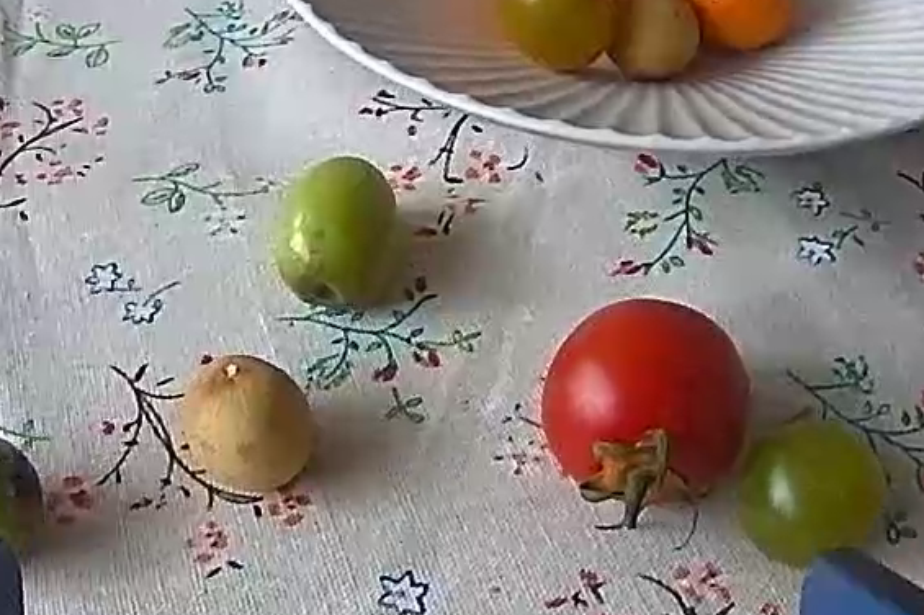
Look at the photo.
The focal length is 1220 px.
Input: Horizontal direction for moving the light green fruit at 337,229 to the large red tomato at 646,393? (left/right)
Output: right
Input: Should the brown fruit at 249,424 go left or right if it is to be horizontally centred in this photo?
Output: right
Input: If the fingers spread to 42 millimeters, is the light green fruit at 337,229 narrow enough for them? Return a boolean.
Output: true
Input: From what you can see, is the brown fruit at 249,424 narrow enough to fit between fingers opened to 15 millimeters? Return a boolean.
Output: false
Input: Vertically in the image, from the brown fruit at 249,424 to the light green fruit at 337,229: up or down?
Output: up
